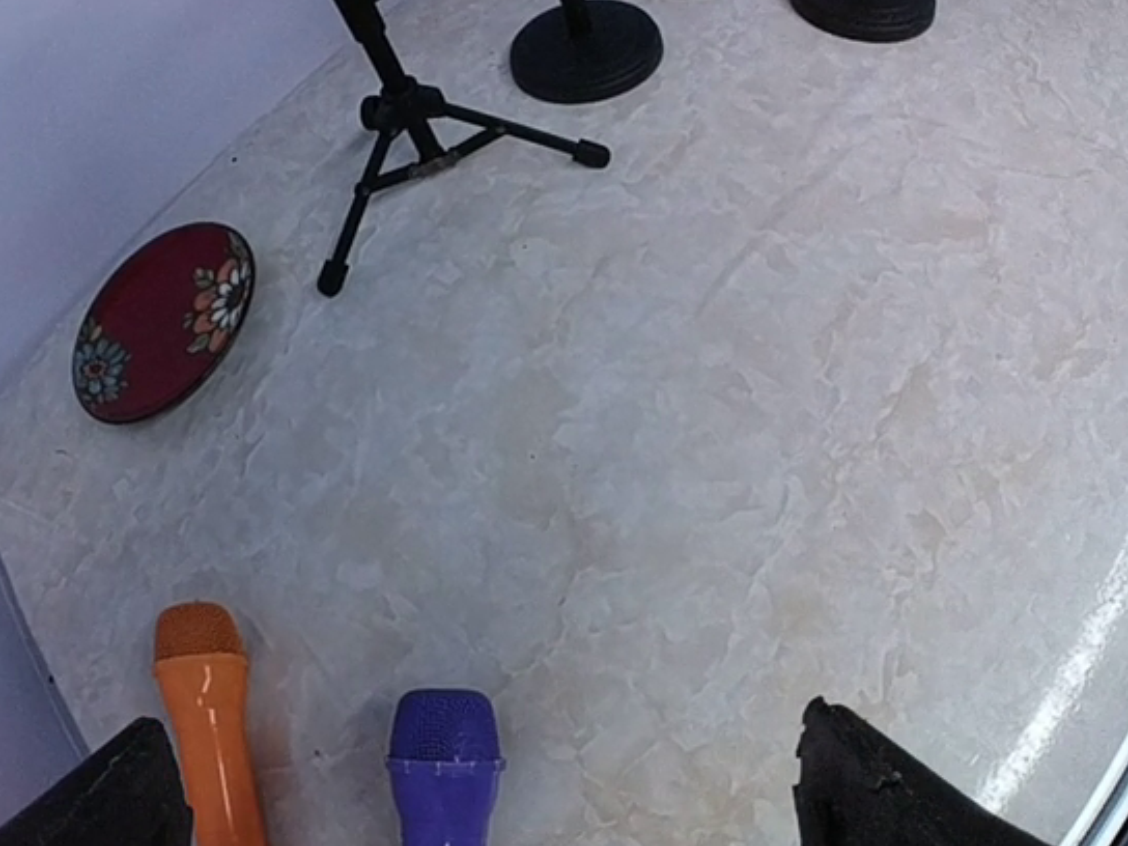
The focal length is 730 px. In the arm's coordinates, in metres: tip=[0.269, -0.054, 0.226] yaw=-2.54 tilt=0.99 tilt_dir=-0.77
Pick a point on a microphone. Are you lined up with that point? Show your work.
Microphone: at (444, 762)
Going straight down, the gripper lands at: (644, 759)
Gap right in the image ≈ -0.071 m
Gap up in the image ≈ 0.003 m
Image right, in the arm's axes = (cos(yaw), sin(yaw)) = (cos(-2.54), sin(-2.54)) = (-0.824, -0.566)
Image up, in the arm's axes = (-sin(yaw), cos(yaw)) = (0.566, -0.824)
Move = gap right * image right + gap up * image up = -0.071 * (-0.824, -0.566) + 0.003 * (0.566, -0.824) = (0.060, 0.038) m
Goal = tip + move = (0.269, -0.054) + (0.060, 0.038) = (0.329, -0.016) m
Length of the move = sqrt(0.060^2 + 0.038^2) = 0.071 m
Lined up (within 0.02 m)? 0.071 >= 0.02, so no
